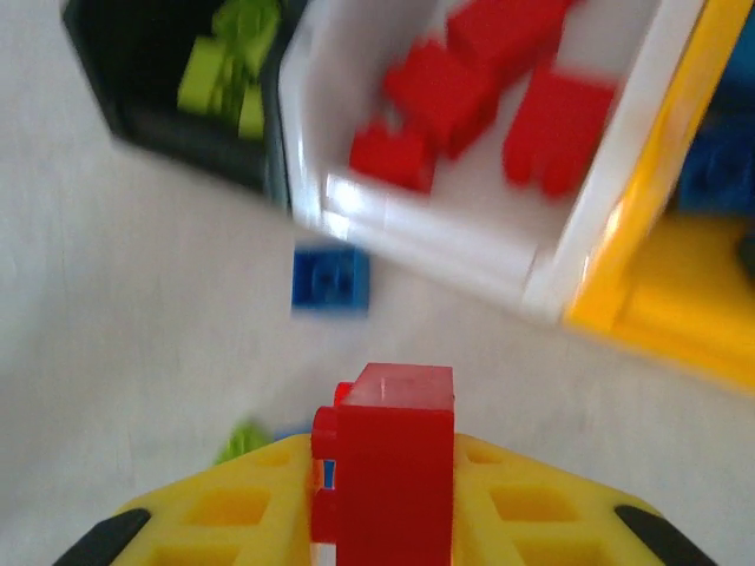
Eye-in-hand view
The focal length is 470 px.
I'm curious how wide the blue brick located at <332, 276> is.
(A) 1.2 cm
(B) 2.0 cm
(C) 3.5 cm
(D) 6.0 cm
(C) 3.5 cm
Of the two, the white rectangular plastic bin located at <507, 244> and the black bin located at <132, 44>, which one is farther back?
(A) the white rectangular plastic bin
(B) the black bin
(B) the black bin
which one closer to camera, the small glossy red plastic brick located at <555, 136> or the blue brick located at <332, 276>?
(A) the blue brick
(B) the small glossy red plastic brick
(B) the small glossy red plastic brick
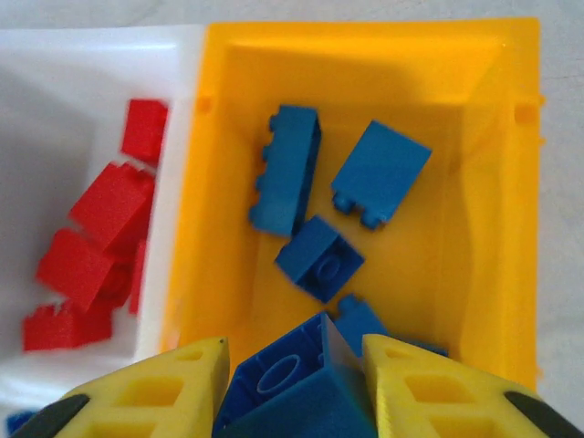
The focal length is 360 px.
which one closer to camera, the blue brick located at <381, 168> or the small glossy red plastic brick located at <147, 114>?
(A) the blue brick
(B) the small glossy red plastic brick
(A) the blue brick
